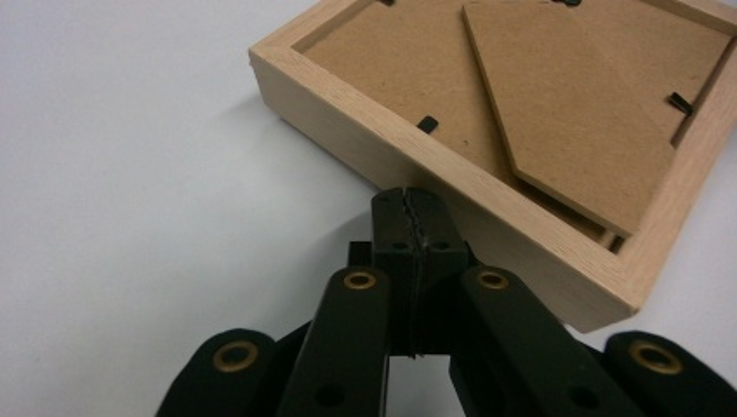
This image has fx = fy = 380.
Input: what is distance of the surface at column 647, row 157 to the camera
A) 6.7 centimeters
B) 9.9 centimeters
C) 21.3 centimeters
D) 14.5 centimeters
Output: B) 9.9 centimeters
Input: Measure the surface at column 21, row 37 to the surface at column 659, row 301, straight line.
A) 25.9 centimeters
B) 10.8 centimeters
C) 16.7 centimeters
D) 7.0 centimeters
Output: A) 25.9 centimeters
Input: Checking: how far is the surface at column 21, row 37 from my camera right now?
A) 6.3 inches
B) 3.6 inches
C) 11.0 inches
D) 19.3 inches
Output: A) 6.3 inches
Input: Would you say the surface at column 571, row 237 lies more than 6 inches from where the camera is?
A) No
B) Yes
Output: A) No
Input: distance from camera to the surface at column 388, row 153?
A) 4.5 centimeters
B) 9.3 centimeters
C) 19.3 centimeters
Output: B) 9.3 centimeters
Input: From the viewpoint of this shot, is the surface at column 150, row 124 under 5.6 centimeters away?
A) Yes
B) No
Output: B) No
